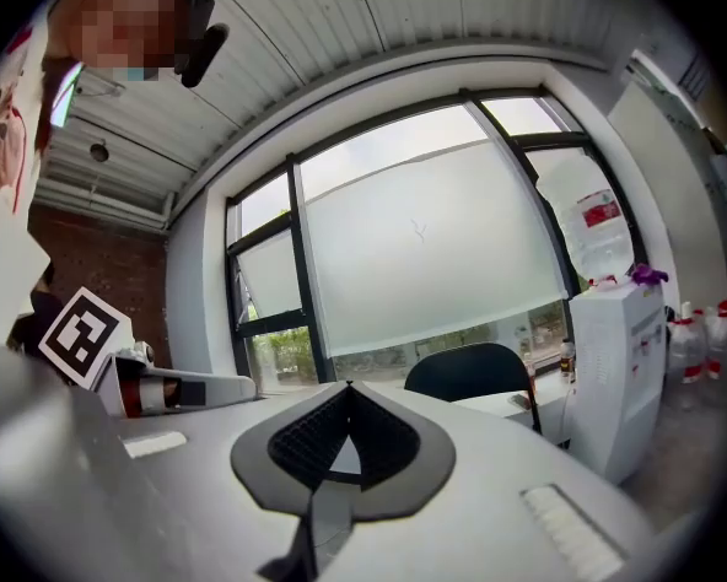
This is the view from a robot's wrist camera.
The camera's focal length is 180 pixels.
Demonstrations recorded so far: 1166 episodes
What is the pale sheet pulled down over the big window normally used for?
It is used to block or soften the sunlight coming in through the window.
I want to know how far the chair located at x=474, y=370 is from the camera. No need to be exact.
around 0.6 m
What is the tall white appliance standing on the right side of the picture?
A water dispenser
what is distance between the chair located at x=474, y=370 and the spot at x=357, y=248
No need to be exact.
around 1.0 m
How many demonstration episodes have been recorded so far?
1166 episodes
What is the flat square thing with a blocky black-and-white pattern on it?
A printed visual marker
i need the depth for the spot at x=186, y=298
No need to be exact.
around 1.4 m
